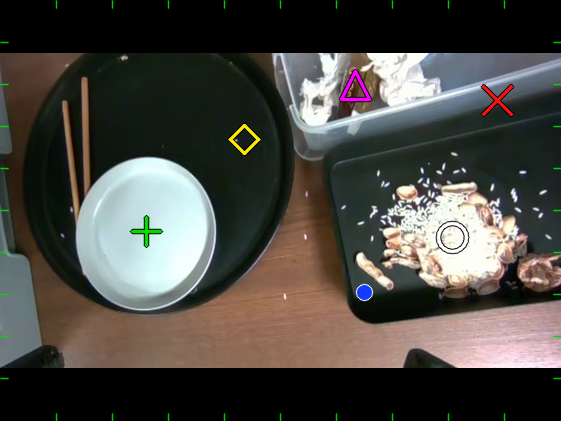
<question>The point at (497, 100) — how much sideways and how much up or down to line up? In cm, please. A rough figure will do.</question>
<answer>27 to the right; 5 up</answer>
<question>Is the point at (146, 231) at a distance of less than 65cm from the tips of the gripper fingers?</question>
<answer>yes</answer>
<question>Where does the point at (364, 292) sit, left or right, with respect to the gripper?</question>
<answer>right</answer>
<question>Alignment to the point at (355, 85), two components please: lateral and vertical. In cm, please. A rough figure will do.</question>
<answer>13 to the right; 6 up</answer>
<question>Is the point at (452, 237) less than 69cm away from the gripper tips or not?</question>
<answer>yes</answer>
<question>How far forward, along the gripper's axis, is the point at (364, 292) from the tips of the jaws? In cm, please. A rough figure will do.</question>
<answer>26</answer>
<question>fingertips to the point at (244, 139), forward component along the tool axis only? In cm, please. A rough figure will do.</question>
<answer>37</answer>
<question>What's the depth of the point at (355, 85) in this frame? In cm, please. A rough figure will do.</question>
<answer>37</answer>
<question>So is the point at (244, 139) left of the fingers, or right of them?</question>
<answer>right</answer>
